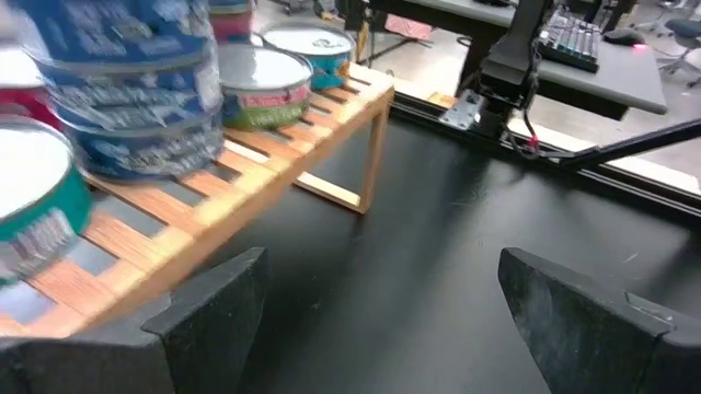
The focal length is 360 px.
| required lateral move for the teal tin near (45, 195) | left |
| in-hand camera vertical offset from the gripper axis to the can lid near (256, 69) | up by 2 in |
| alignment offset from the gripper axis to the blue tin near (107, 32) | left by 4 in, then up by 3 in |
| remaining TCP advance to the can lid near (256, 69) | 7 in |
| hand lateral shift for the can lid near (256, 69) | left by 3 in |
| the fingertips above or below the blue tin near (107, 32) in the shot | below |
